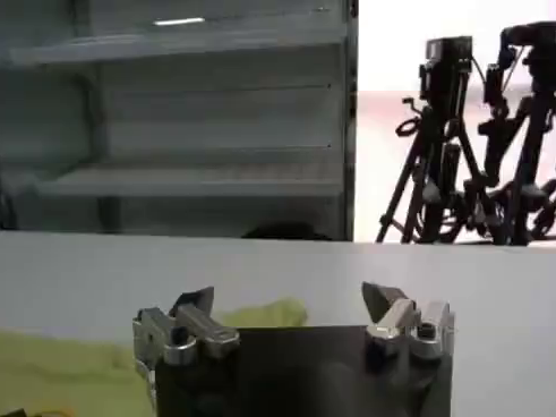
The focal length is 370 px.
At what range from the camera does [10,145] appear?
1418mm

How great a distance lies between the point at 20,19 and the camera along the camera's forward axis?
1.037m

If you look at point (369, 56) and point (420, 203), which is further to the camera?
point (369, 56)

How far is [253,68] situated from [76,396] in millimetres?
1112

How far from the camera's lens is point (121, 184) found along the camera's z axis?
3.388ft

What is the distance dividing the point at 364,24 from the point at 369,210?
0.652 m

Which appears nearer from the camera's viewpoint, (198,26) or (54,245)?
(54,245)

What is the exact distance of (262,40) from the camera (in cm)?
86.7

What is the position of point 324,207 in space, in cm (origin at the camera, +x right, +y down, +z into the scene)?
(16.2, -0.1, 129.0)

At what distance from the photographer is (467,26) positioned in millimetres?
1300

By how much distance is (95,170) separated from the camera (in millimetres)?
1191

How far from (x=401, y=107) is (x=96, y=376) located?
3.944ft

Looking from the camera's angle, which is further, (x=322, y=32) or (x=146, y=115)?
(x=146, y=115)

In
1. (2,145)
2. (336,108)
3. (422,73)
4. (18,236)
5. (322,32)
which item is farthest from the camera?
(2,145)

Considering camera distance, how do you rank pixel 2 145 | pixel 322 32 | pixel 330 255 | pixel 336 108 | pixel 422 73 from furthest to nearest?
pixel 2 145, pixel 336 108, pixel 422 73, pixel 322 32, pixel 330 255

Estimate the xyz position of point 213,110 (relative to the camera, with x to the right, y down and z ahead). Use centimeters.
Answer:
(-22.0, -33.4, 127.0)

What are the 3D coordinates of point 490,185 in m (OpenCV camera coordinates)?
(0.586, -0.063, 1.005)

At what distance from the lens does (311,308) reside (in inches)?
14.06

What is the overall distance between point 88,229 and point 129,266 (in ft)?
3.416

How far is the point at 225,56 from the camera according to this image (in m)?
1.206

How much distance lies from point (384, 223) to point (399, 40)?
64.3 cm

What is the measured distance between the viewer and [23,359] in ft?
0.995

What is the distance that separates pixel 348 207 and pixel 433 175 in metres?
0.345
